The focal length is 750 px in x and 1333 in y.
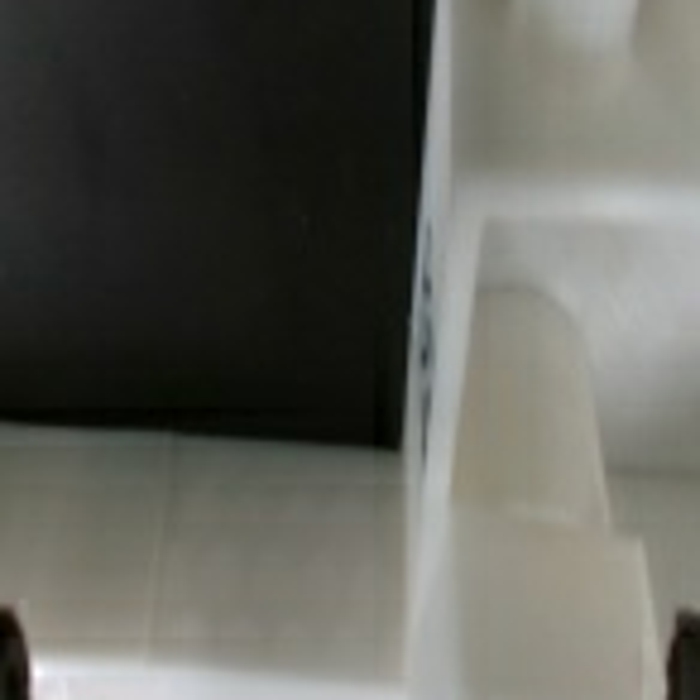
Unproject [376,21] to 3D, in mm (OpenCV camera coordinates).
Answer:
(4, -29, 118)

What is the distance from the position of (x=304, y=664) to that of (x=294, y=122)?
0.058m

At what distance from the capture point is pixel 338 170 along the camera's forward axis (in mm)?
131

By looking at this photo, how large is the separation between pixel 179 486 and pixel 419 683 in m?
0.057

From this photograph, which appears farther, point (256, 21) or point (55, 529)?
point (55, 529)

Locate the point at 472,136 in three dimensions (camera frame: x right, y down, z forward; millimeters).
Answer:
(15, -15, 94)

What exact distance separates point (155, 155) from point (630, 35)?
7.7cm

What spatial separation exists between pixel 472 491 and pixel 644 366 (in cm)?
4.8

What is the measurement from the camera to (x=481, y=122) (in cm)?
9.5

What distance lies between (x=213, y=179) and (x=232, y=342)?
0.081 feet

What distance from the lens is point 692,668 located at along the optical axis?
0.267 feet

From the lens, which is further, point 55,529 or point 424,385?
point 55,529

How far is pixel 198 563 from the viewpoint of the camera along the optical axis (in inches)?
5.96

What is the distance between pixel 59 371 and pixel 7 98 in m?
0.040

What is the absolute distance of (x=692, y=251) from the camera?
135mm

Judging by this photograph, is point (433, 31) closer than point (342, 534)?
Yes

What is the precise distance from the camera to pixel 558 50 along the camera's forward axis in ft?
0.322

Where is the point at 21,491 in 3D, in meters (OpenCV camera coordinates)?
(-0.069, 0.017, 0.156)

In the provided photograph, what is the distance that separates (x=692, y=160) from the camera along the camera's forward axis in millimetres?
92

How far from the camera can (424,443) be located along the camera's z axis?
0.399ft

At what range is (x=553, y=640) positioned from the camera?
113mm
